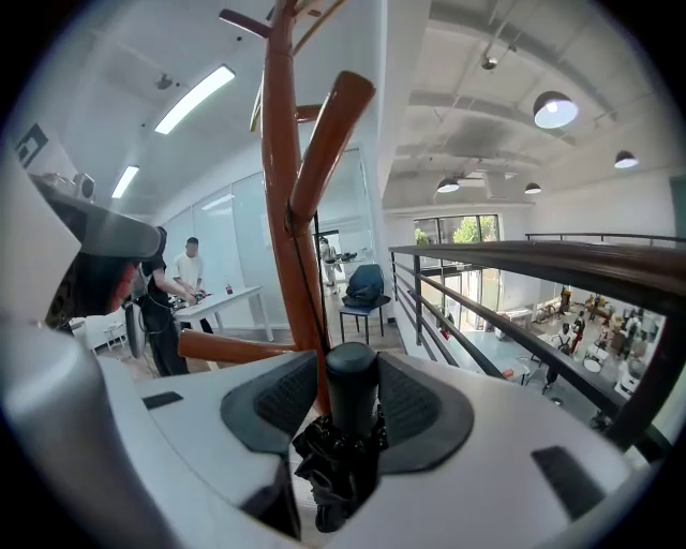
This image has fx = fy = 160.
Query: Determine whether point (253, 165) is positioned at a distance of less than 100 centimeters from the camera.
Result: No.
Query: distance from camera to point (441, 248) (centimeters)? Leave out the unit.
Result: 74.7
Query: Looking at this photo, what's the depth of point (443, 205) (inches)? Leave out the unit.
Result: 171.6
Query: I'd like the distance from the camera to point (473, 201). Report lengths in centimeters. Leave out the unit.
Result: 415.7
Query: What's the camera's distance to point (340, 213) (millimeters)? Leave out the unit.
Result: 2426
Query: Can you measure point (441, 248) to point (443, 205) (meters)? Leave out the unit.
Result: 4.839
